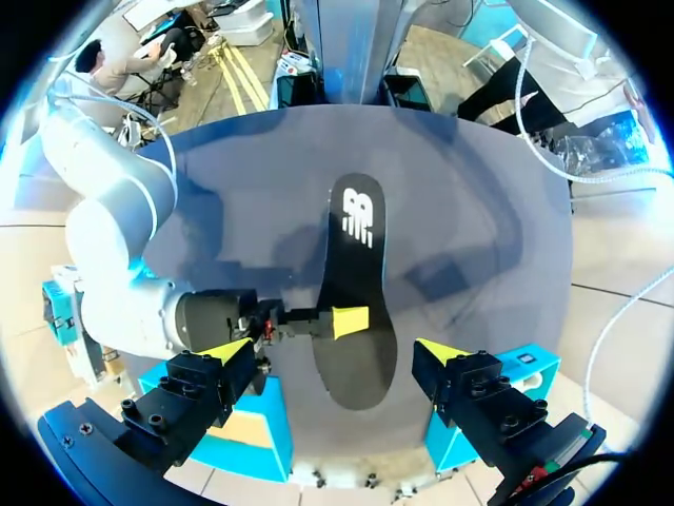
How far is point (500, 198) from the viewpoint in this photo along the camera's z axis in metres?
0.446

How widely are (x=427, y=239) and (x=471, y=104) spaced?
1175 mm

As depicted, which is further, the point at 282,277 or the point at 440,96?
the point at 440,96

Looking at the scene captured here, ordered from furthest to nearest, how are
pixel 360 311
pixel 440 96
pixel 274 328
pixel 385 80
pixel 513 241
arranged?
pixel 440 96
pixel 385 80
pixel 513 241
pixel 360 311
pixel 274 328

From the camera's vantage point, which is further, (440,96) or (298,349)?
(440,96)

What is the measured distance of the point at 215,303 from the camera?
0.178 meters

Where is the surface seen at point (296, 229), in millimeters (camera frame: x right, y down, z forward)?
(-80, -60, 452)

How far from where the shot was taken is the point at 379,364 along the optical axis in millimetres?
215

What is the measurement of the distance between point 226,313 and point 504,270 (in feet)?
1.982

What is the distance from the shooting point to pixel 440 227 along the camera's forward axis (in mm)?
451

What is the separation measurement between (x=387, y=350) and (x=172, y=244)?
542 mm

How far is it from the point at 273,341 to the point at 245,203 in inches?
13.94

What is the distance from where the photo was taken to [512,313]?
0.461 metres

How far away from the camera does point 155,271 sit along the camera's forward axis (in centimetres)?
45.9

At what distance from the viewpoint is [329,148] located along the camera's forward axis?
443mm

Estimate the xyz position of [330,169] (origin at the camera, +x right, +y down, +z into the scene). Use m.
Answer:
(-0.011, -0.188, 0.446)

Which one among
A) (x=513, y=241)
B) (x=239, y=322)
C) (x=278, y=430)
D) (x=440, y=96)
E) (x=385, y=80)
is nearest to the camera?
(x=239, y=322)

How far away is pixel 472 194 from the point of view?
0.446 m

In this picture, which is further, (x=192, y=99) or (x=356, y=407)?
(x=192, y=99)

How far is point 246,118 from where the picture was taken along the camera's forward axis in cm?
43.7

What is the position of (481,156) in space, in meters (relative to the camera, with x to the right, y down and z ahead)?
(0.379, -0.263, 0.441)

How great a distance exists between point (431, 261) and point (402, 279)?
76 mm

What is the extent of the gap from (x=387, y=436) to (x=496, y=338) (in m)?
0.416
